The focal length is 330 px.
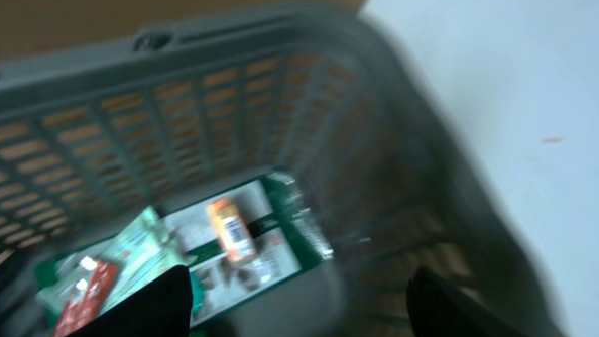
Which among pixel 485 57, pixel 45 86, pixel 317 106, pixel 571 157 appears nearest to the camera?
pixel 45 86

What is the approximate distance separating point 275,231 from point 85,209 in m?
0.214

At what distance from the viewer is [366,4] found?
59.7 cm

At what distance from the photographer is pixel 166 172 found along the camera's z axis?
1.136ft

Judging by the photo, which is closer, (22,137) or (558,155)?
(22,137)

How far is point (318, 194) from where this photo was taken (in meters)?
0.419

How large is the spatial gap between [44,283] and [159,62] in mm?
299

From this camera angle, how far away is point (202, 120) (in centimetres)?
29.6

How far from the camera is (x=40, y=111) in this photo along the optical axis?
204 mm

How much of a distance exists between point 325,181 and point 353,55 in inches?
6.48

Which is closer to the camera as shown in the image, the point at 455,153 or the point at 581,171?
the point at 455,153

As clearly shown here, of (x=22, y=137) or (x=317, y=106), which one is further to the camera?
(x=317, y=106)

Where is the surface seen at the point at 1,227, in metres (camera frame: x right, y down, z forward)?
(-0.266, 0.053, 0.288)

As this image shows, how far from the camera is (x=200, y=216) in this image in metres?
0.411

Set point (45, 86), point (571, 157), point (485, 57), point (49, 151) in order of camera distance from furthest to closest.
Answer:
point (485, 57)
point (571, 157)
point (49, 151)
point (45, 86)

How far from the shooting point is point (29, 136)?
215 millimetres

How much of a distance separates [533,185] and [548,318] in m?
0.291

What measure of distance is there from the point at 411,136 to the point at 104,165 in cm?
26.1

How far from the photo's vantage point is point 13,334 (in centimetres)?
33.4

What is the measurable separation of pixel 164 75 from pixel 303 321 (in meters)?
0.317

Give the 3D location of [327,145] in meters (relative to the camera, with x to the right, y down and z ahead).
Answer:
(0.031, -0.025, 0.367)

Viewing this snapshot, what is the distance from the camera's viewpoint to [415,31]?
52.2cm

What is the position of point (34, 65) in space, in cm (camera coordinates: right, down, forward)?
(-15.6, -6.1, 19.0)
